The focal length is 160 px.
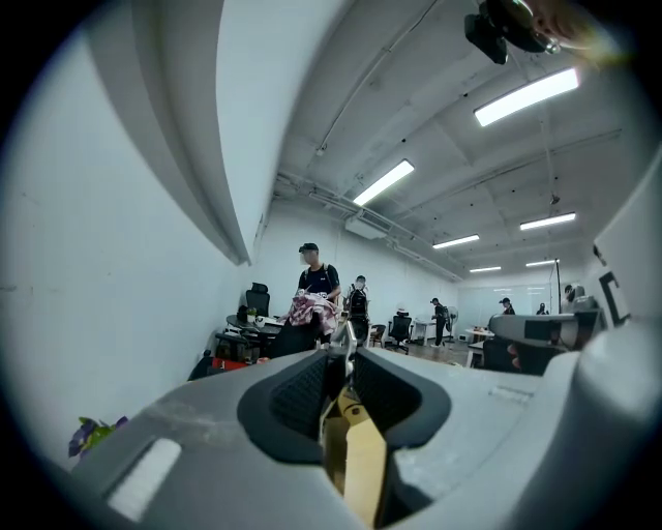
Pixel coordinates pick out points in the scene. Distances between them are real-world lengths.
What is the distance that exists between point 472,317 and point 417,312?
2.19 metres

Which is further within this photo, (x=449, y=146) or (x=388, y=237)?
(x=388, y=237)

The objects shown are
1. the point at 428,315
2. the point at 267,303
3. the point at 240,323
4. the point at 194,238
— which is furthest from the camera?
the point at 428,315

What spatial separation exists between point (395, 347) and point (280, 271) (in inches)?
121.48

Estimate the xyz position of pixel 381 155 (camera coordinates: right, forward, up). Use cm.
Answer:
(66.0, 180.9, 153.7)

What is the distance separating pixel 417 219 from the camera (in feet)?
10.51

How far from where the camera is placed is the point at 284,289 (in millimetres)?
2798

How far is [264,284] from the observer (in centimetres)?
265.1

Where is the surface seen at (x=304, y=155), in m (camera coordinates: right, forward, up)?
(-0.409, 1.958, 1.634)

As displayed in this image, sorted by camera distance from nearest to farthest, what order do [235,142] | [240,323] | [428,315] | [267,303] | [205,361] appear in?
[235,142], [205,361], [240,323], [267,303], [428,315]

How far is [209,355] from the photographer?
3.053 ft

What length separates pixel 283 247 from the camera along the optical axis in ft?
9.38

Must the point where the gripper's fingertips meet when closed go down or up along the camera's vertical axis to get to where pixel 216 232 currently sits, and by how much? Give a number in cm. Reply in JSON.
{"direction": "up", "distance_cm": 29.7}

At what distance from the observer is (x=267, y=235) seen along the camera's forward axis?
2750mm

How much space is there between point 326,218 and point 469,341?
5.78m

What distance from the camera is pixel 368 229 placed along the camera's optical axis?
3160 mm

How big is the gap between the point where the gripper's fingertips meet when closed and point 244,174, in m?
0.94

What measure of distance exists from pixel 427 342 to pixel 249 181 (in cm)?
533.1

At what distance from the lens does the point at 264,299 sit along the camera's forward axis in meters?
2.33

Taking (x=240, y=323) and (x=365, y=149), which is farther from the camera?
(x=365, y=149)

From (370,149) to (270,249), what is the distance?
2.32m

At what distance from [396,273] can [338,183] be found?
104.22 inches

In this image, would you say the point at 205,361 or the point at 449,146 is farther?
the point at 449,146

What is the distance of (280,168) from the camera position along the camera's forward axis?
2.22 m

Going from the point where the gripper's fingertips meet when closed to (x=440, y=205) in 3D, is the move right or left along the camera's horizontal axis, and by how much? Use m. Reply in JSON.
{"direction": "right", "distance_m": 2.097}

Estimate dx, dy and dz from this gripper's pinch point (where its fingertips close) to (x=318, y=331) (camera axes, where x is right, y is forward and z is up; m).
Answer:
(-0.096, 0.778, -0.327)

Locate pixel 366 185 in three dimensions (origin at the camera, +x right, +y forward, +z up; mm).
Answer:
(582, 2465, 1418)
